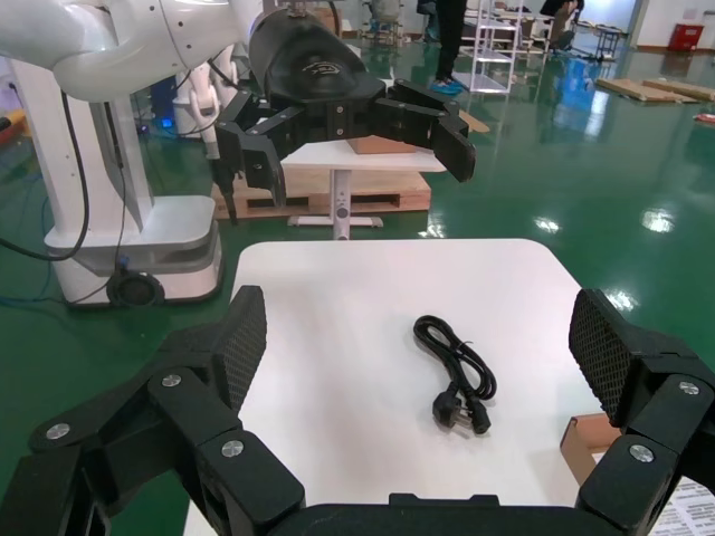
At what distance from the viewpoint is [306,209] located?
7.304 ft

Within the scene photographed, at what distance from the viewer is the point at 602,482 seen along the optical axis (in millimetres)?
72

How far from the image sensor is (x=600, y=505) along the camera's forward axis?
6.9 centimetres

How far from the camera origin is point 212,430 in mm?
87

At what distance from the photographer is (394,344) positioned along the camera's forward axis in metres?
0.621

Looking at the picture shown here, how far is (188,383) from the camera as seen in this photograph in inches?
3.95

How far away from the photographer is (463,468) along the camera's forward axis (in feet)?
1.563

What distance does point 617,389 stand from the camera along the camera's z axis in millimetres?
118

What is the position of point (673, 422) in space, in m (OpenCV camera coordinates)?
(0.058, 0.029, 0.085)

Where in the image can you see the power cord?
[457,375]
